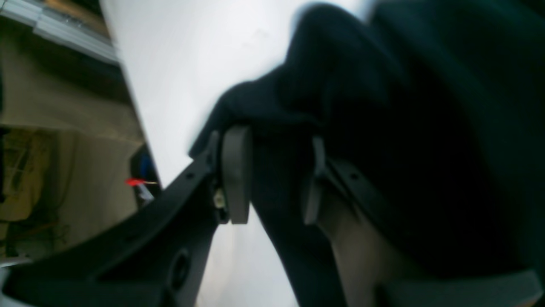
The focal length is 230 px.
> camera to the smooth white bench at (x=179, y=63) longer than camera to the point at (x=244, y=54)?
Yes
